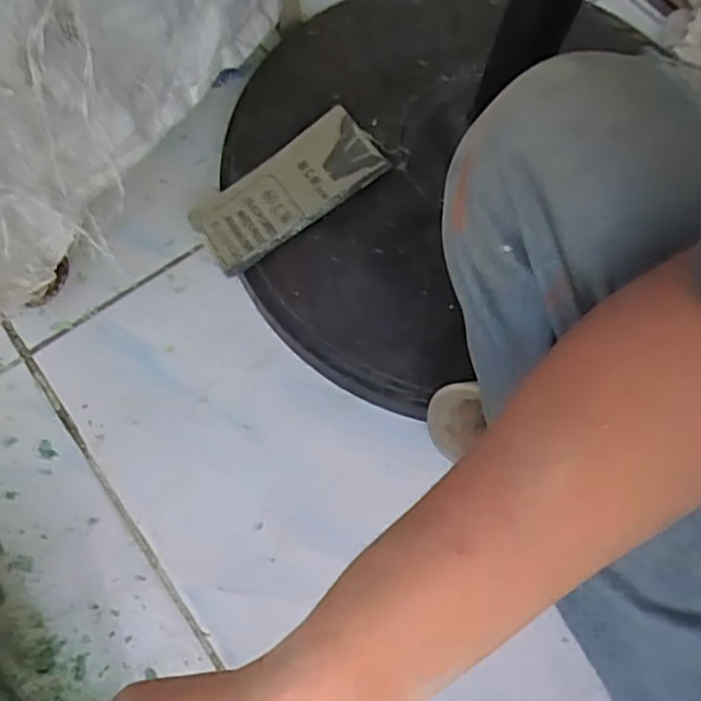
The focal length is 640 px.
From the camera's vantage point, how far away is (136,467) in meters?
0.429

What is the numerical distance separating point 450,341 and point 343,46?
26.3 cm

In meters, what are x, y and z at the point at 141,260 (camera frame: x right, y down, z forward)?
(-0.160, -0.069, 0.488)

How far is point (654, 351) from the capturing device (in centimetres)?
23.2

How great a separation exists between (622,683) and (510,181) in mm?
255

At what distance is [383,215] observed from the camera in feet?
1.478

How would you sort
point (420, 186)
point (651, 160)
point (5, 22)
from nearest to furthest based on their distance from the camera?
point (651, 160) < point (5, 22) < point (420, 186)

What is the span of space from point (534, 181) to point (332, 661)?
0.661ft

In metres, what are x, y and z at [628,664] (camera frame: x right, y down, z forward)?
(0.138, 0.156, 0.323)

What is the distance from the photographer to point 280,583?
15.70 inches

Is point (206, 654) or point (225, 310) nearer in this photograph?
point (206, 654)

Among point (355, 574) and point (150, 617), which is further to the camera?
point (150, 617)

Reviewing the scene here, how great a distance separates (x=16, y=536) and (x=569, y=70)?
0.414 metres

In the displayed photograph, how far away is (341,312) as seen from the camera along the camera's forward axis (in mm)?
430

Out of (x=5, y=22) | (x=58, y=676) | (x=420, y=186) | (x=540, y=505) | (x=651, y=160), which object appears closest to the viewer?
(x=540, y=505)

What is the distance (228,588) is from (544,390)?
25.7 centimetres

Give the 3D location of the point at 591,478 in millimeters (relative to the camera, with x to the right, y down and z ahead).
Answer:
(81, 43, 220)

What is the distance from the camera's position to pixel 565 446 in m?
0.223

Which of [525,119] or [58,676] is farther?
[58,676]

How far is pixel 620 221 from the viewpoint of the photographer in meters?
0.271

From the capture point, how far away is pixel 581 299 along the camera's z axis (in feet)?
0.910

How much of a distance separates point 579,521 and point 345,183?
11.89 inches

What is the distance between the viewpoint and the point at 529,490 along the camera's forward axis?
218 mm
